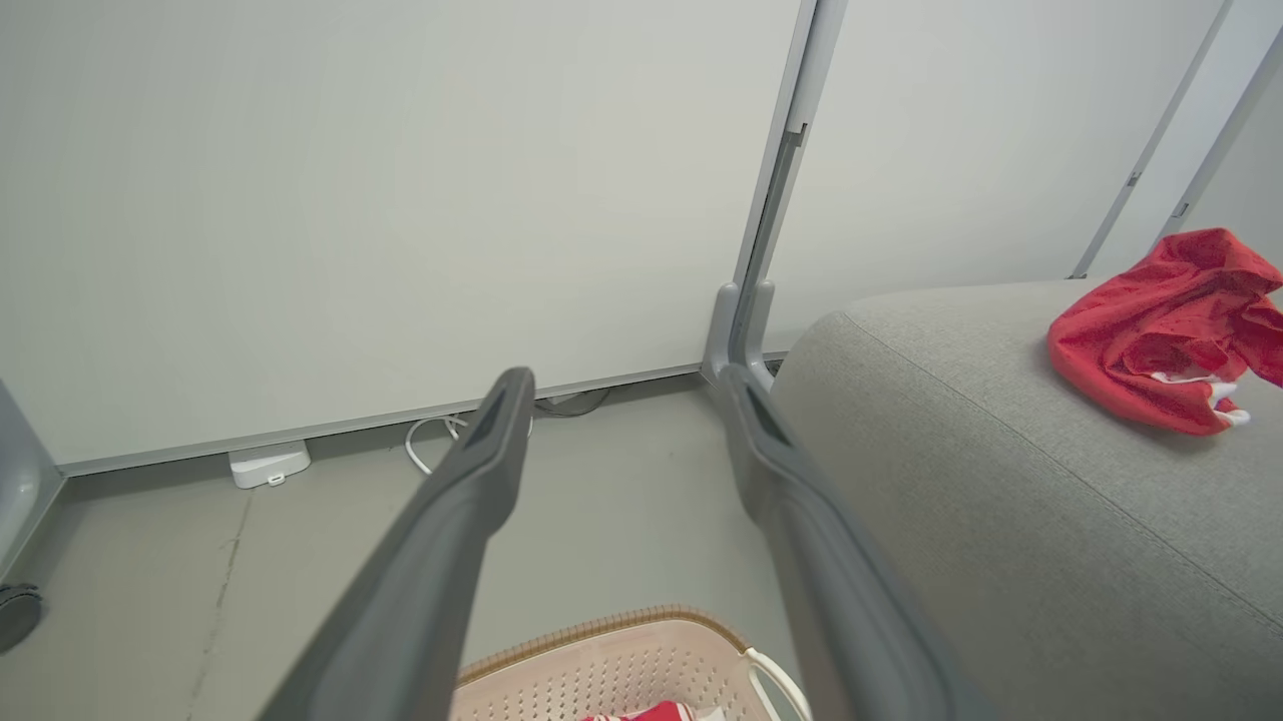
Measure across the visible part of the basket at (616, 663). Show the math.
Actual span ≈ 23.2 cm
Opposite edges: (475, 663), (774, 663)
Span in pixels = 774 − 475 = 299 px
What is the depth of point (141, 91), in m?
0.420
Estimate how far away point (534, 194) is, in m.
0.624
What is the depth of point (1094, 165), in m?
1.089
